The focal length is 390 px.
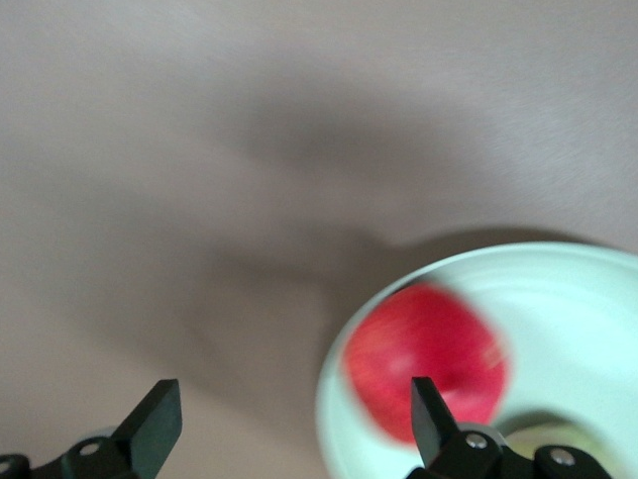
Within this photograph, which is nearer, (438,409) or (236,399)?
(438,409)

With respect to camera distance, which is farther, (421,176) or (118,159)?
(118,159)

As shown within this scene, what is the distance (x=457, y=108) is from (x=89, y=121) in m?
0.240

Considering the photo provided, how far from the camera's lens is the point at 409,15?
0.647ft

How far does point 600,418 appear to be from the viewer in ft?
0.688

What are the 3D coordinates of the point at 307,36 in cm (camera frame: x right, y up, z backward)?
(-0.6, 11.1, -21.4)

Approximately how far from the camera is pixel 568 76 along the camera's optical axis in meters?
0.183

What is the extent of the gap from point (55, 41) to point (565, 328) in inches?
14.20

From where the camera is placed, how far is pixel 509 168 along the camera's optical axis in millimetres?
199

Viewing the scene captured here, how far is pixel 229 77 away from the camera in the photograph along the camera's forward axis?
0.761ft

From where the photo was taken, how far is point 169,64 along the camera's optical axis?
242mm

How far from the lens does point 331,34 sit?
21.0 cm

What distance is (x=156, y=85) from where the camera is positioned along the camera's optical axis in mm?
247

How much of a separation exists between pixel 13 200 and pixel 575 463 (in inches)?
14.93

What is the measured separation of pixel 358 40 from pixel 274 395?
23.3 centimetres

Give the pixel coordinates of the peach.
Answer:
(545,438)

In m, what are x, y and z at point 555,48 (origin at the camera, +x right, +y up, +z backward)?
(0.112, 0.090, -0.183)

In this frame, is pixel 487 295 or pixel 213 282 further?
pixel 213 282
